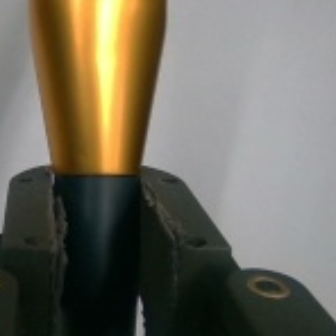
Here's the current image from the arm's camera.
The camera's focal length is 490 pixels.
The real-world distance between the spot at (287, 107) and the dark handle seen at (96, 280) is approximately 18.1cm.
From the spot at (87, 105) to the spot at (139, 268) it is 3.0cm.
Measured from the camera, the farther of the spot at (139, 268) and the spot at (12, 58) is the spot at (12, 58).
